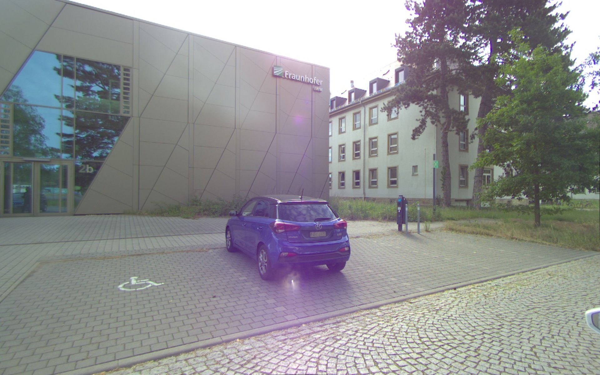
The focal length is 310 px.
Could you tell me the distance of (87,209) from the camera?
15061mm

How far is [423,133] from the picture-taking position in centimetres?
2922

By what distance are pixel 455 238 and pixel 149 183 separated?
48.6 feet

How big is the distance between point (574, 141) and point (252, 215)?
12365 mm

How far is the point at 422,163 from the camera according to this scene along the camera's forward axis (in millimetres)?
29223

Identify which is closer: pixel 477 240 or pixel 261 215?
pixel 261 215

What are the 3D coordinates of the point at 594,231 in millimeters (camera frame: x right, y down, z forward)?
(9285, 1264, 9779)

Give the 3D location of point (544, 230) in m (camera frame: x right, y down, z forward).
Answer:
(8.33, 1.33, 10.60)

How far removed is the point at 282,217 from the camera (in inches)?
214

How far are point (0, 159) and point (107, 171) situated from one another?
400 centimetres

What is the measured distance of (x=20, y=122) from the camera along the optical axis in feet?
111

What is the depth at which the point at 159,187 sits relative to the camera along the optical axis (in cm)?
1667

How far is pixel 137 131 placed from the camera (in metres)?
16.2

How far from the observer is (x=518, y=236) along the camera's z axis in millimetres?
10839

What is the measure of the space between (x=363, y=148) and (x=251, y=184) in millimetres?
20509

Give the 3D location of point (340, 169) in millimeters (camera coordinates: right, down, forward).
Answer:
(5040, -2554, 40230)

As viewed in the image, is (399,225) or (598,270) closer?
(598,270)

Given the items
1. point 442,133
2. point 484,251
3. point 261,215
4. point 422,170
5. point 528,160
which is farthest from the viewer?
point 422,170

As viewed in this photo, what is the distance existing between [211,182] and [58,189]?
716 cm

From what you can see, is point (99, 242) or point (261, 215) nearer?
point (261, 215)

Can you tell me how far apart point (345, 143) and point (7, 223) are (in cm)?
3329

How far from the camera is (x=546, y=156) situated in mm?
11745

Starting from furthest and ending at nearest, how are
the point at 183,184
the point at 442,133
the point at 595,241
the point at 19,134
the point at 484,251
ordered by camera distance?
1. the point at 19,134
2. the point at 442,133
3. the point at 183,184
4. the point at 595,241
5. the point at 484,251
